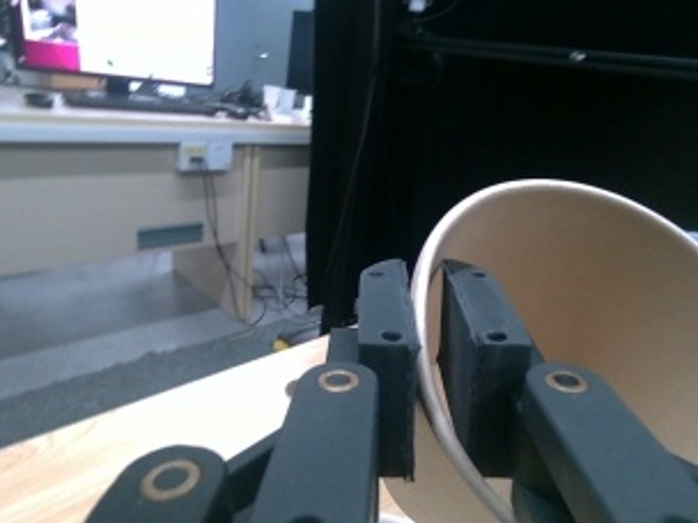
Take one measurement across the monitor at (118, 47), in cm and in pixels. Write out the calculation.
Physical size ≈ 59.7 cm
Edge pixels: (14, 47), (212, 47)
Apparent size = 212 - 14 = 198 px
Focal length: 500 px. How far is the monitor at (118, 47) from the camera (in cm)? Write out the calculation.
Distance from the camera = focal length · physical size / apparent size = 500 · 59.7 / 198 = 150.8 cm
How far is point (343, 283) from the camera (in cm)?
172.8
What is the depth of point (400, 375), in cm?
7.9
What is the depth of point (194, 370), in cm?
156.5
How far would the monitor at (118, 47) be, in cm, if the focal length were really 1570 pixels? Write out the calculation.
Distance from the camera = focal length · physical size / apparent size = 1570 · 59.7 / 198 = 473.4 cm
